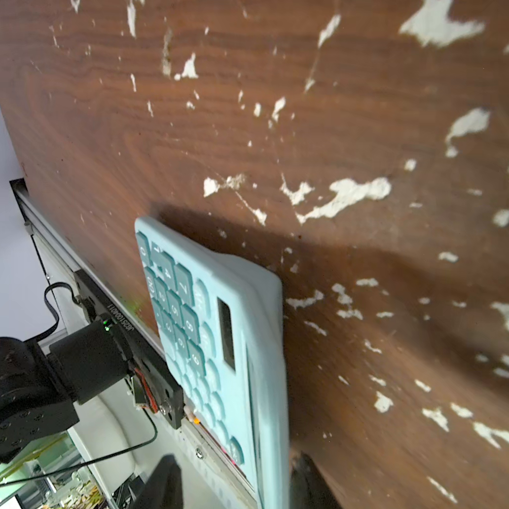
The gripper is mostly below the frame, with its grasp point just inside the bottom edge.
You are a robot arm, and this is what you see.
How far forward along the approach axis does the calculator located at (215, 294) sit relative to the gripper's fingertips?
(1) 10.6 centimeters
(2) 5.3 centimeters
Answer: (2) 5.3 centimeters
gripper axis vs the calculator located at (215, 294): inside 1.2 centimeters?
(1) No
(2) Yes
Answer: (1) No
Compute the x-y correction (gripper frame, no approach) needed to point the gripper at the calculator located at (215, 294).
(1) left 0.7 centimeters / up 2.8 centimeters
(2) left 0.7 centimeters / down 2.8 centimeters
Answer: (1) left 0.7 centimeters / up 2.8 centimeters
